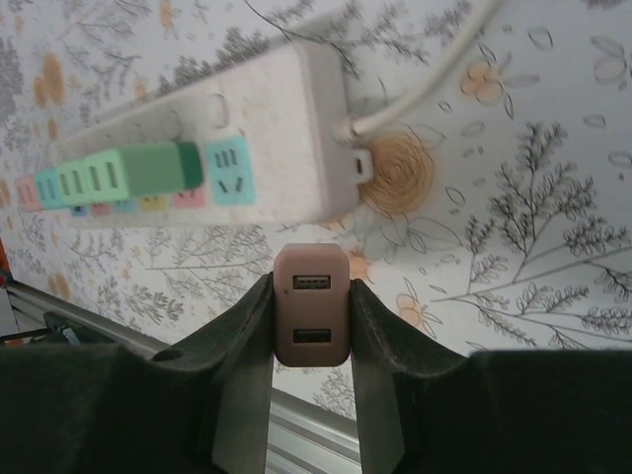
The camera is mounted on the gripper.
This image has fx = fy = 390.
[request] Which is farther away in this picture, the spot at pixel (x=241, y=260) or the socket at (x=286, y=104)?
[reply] The spot at pixel (x=241, y=260)
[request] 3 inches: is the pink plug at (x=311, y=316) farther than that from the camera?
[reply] Yes
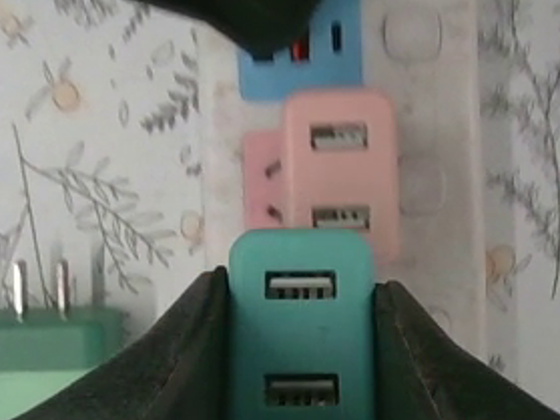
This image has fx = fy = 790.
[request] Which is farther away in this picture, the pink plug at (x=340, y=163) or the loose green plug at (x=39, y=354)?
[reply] The loose green plug
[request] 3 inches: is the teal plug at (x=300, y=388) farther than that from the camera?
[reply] Yes
